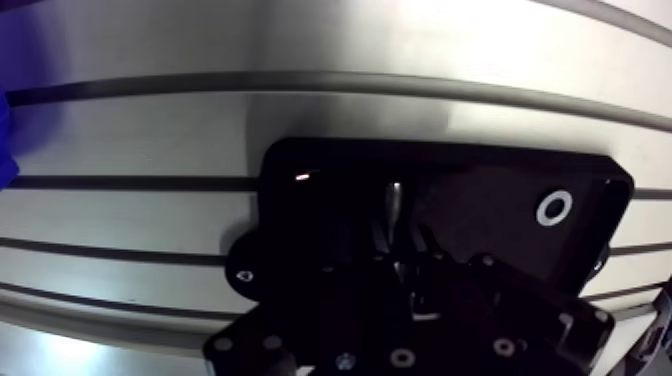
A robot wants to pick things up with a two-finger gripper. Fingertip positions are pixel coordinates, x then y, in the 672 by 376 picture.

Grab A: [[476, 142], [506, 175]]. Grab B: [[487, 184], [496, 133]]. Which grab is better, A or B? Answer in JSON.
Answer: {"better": "B", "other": "slips"}

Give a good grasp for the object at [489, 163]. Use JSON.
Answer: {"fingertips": [[499, 185], [515, 133]]}

